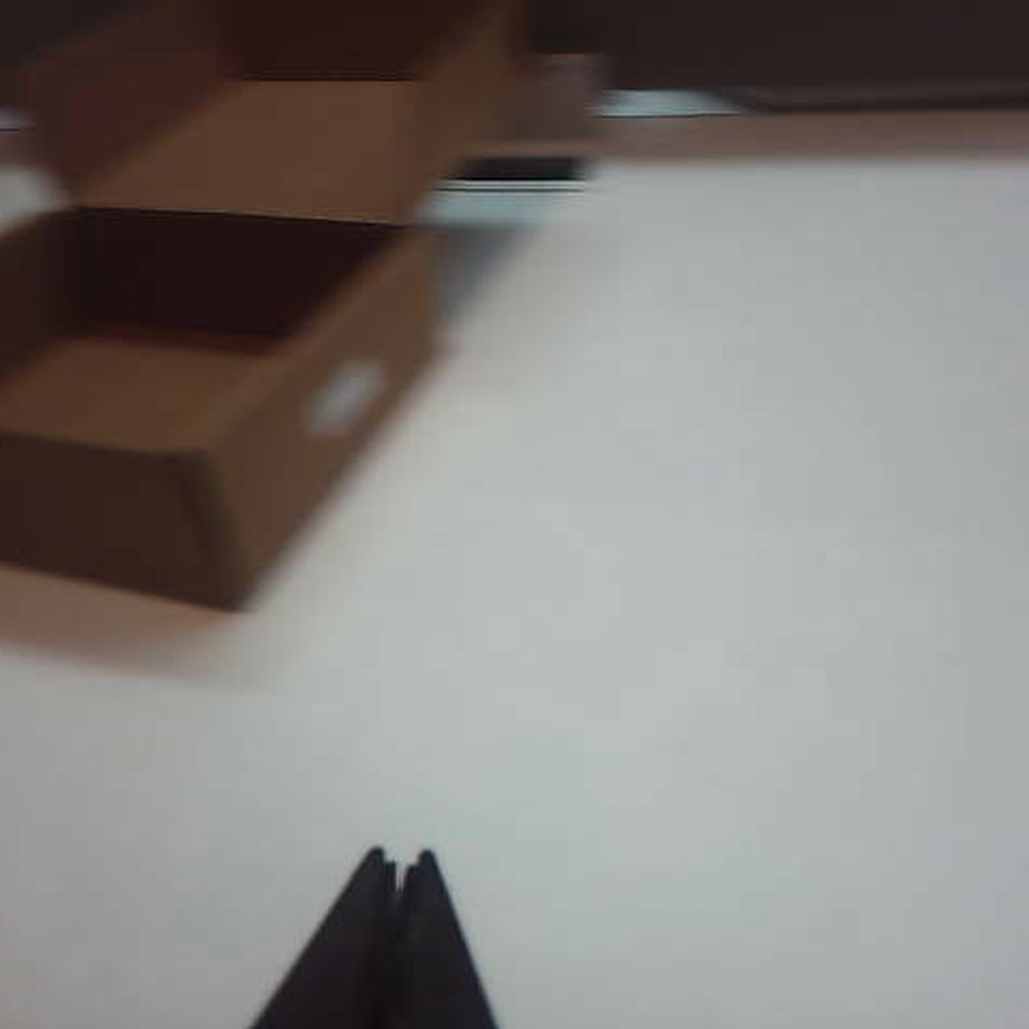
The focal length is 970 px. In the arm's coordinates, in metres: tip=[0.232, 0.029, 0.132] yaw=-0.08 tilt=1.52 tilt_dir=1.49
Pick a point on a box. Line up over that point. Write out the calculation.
Box: at (142, 410)
Spot straight below the gripper: below the image
Offset right in the image ~ -0.159 m
Offset up in the image ~ 0.317 m
Image right, in the arm's axes = (cos(yaw), sin(yaw)) = (cos(-0.08), sin(-0.08)) = (0.997, -0.080)
Image up, in the arm's axes = (-sin(yaw), cos(yaw)) = (0.080, 0.997)
Move = offset right * image right + offset up * image up = -0.159 * (0.997, -0.080) + 0.317 * (0.080, 0.997) = (-0.133, 0.329) m
Goal = tip + move = (0.232, 0.029) + (-0.133, 0.329) = (0.099, 0.358) m
Length of the move = sqrt((-0.133)**2 + 0.329**2) = 0.355 m
Lined up already (within 0.02 m)? 0.355 >= 0.02, so no
